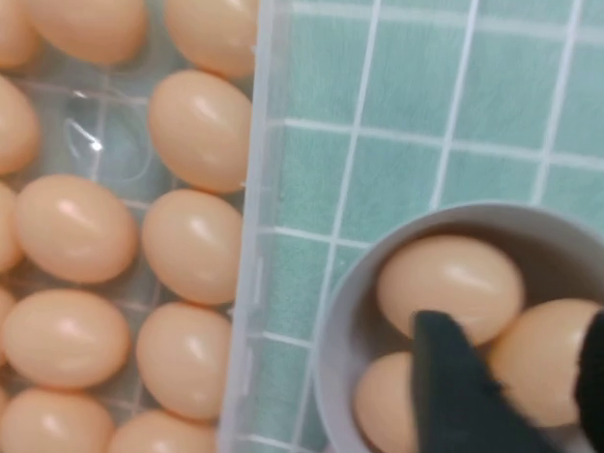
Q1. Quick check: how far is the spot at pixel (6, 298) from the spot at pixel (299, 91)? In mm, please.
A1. 162 mm

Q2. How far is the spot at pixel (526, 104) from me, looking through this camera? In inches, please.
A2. 9.5 in

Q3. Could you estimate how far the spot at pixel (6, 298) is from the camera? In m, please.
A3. 0.269 m

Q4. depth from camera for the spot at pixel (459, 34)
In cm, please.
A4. 24.5 cm

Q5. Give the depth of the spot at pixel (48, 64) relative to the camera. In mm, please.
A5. 279 mm

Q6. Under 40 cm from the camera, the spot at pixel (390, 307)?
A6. yes

